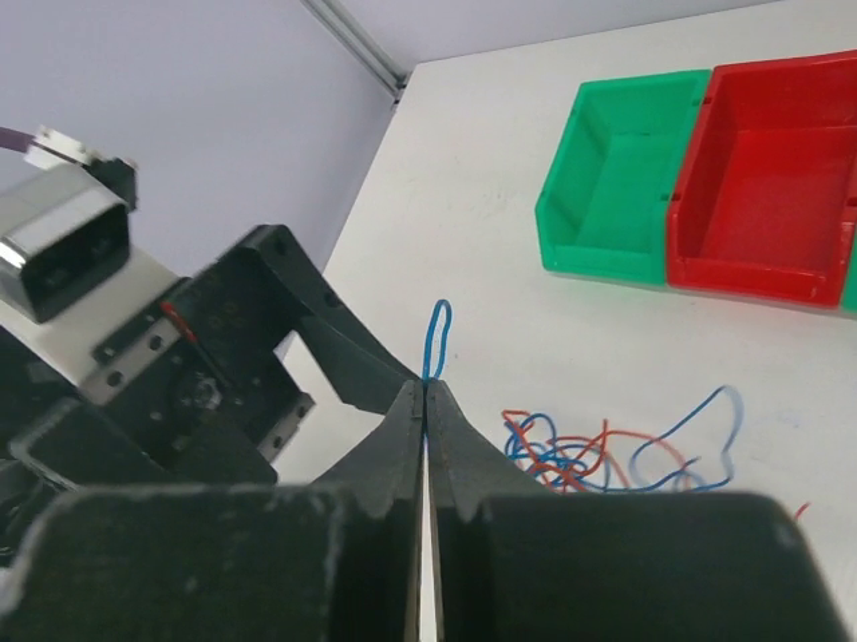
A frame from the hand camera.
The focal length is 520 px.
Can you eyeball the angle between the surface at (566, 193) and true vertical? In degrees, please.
1
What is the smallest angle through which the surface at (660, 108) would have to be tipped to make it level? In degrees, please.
89
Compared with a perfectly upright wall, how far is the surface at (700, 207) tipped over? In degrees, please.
2
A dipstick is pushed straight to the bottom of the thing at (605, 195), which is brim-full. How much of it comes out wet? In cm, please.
8
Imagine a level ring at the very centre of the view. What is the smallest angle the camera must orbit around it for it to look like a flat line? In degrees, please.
47
